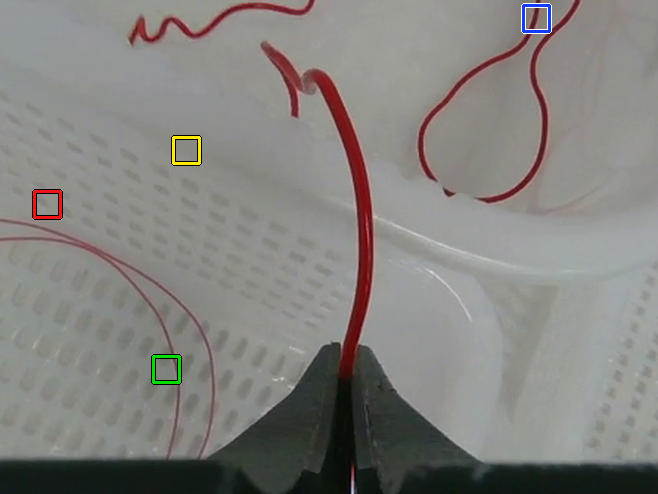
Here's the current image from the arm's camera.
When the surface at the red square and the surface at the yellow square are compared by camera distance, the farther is the surface at the red square.
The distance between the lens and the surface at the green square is 0.256 m.
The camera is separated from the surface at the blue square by 0.318 m.
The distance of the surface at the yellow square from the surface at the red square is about 0.142 m.
